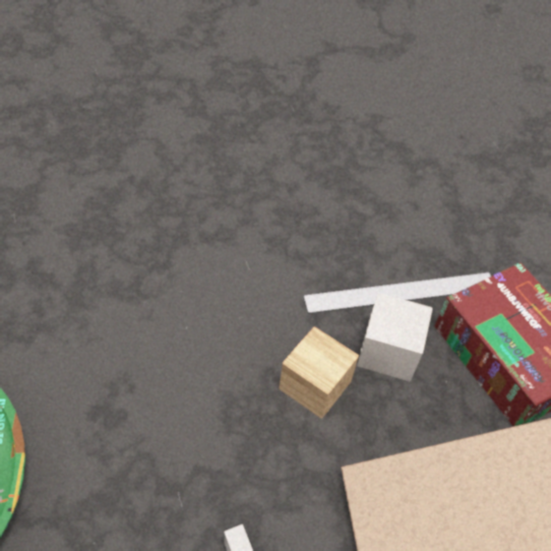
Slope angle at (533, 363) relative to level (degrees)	0
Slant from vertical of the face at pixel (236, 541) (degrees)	90
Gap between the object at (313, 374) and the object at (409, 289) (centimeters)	2.7
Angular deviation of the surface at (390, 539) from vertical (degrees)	71
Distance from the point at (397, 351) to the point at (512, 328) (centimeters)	6.6
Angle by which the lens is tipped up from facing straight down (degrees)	37
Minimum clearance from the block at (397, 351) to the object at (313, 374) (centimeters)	1.1
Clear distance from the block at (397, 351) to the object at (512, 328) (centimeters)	1.2
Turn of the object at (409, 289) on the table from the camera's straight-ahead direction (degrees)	74
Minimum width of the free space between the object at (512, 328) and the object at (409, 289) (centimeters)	0.4
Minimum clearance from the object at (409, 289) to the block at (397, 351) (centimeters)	1.1
